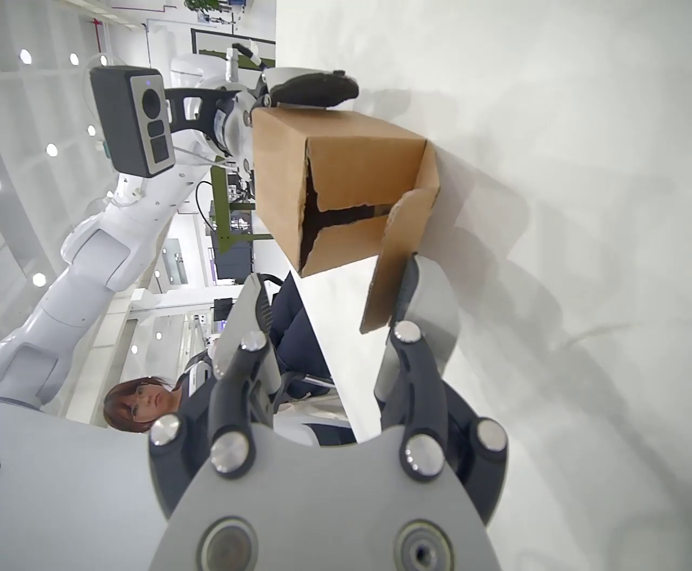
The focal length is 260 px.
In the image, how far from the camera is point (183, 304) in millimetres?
5760

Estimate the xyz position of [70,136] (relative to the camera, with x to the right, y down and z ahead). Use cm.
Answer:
(-513.7, -253.3, 451.8)

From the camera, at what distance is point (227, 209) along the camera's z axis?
3.268ft

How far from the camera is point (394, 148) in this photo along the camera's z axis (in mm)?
137

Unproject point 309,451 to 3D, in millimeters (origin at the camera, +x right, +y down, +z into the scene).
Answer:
(-7, 43, 58)

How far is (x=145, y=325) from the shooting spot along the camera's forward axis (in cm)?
545.3

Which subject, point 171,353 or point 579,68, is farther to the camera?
point 171,353

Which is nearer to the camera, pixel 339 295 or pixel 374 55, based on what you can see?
pixel 374 55

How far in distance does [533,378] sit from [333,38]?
0.329 meters

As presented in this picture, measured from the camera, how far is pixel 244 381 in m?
0.071

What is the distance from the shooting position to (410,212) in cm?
11.3

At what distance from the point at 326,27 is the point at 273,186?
23.9cm

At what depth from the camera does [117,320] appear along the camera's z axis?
4866 mm

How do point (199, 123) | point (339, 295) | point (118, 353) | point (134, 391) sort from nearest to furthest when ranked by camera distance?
point (199, 123)
point (339, 295)
point (134, 391)
point (118, 353)

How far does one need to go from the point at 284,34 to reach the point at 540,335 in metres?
0.553

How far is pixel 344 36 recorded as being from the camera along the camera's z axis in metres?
0.230

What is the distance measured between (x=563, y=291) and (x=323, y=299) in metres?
0.332

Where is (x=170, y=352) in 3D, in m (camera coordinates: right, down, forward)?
(-3.452, 1.734, 5.154)

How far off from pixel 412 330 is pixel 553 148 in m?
0.085

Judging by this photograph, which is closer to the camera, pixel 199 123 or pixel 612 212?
pixel 612 212

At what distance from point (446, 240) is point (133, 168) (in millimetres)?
211

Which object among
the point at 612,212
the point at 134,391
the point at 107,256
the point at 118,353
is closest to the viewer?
the point at 612,212

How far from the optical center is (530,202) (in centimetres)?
9.9
